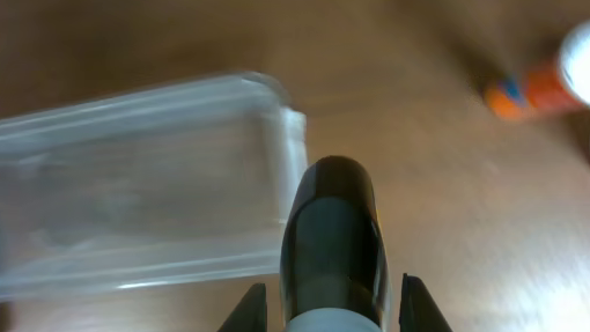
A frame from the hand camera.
Q: the depth at the spot at pixel (x=215, y=303)?
a: 142 cm b: 37 cm c: 279 cm d: 73 cm
A: b
Q: Depth reading at the spot at pixel (x=156, y=59)?
a: 80 cm b: 37 cm
A: b
Q: the depth at the spot at pixel (x=469, y=139)?
a: 5 cm b: 9 cm c: 31 cm d: 17 cm
A: c
Q: Which object has the greater depth, the spot at pixel (x=504, y=194) or the spot at pixel (x=163, y=207)?
a: the spot at pixel (x=163, y=207) b: the spot at pixel (x=504, y=194)
A: a
Q: Tell me the distance between the camera and the spot at pixel (x=1, y=200).
a: 41 cm b: 87 cm
A: a
Q: Give me the depth of the spot at pixel (x=208, y=318).
a: 13 cm b: 62 cm c: 22 cm d: 37 cm
A: d
Q: I want to know how far the spot at pixel (x=504, y=194) is from the spot at pixel (x=215, y=303).
a: 57 cm b: 29 cm
A: b
Q: Using depth, how far is the spot at pixel (x=1, y=200) from the spot at pixel (x=208, y=318)?
a: 26 cm b: 45 cm
A: a
